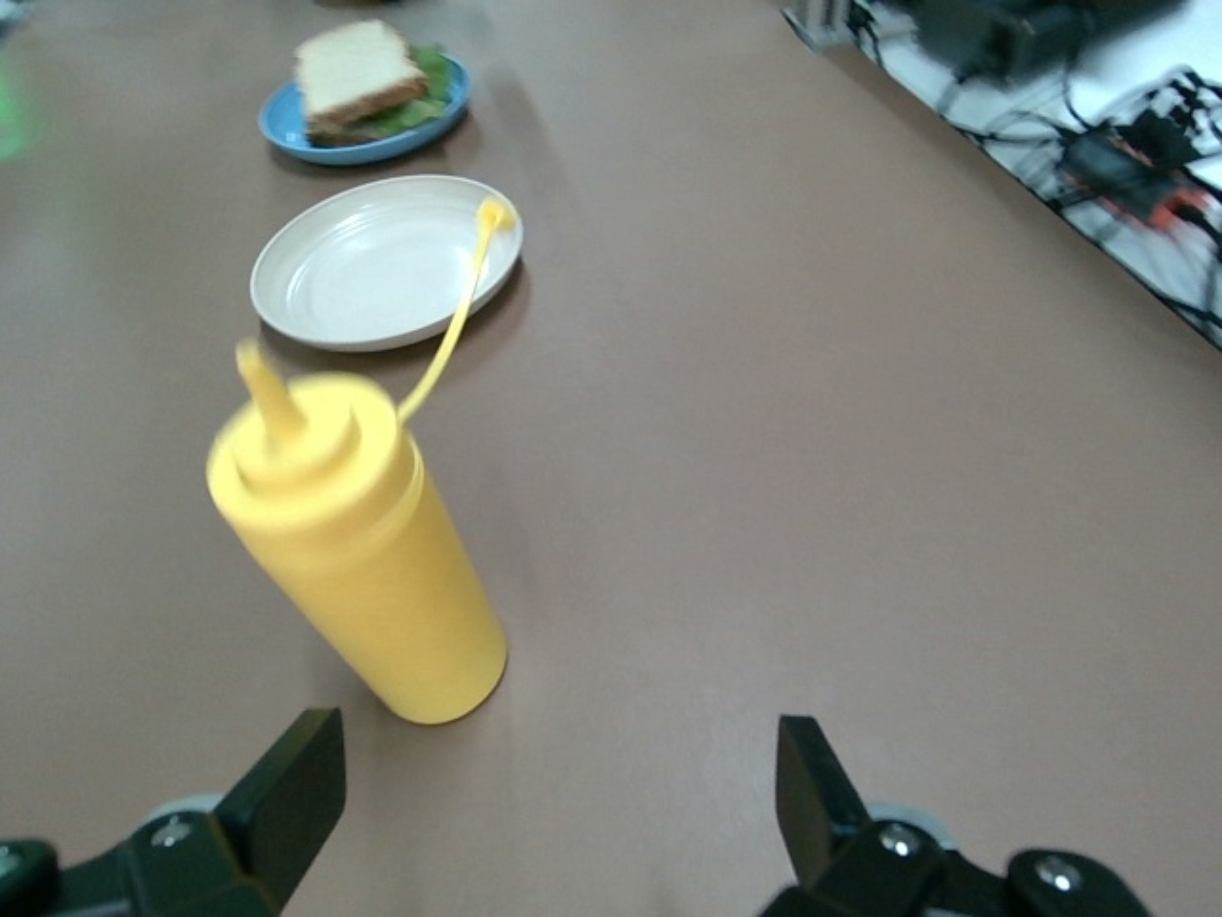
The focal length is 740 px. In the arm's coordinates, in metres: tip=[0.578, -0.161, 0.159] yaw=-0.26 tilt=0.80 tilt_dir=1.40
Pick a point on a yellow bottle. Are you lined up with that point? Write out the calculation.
Yellow bottle: pixel (319, 482)
Where the gripper would land if lowered vertically: (630, 872)
Offset right in the image ≈ -0.075 m
Offset up in the image ≈ 0.076 m
Image right, in the arm's axes = (cos(yaw), sin(yaw)) = (cos(-0.26), sin(-0.26)) = (0.966, -0.257)
Image up, in the arm's axes = (-sin(yaw), cos(yaw)) = (0.257, 0.966)
Move = offset right × image right + offset up × image up = -0.075 × (0.966, -0.257) + 0.076 × (0.257, 0.966) = (-0.053, 0.093) m
New position = tip + move = (0.578, -0.161) + (-0.053, 0.093) = (0.525, -0.068) m
Length of the move = √((-0.053)² + 0.093²) = 0.107 m
Lined up (within 0.02 m)? 0.107 ≥ 0.02, so no
